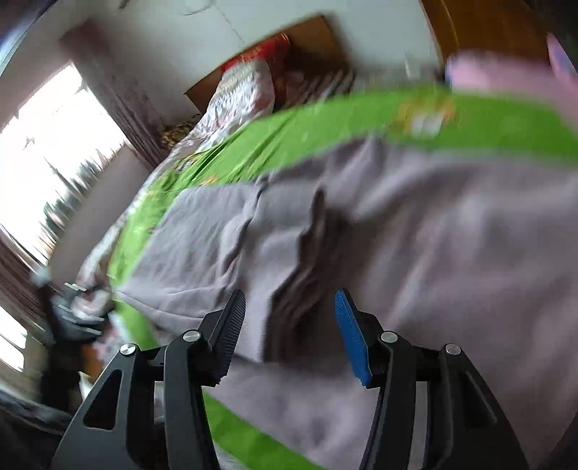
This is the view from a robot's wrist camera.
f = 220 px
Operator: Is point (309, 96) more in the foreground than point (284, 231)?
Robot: no
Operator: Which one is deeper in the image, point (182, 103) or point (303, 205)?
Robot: point (182, 103)
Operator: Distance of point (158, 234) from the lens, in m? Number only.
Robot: 0.294
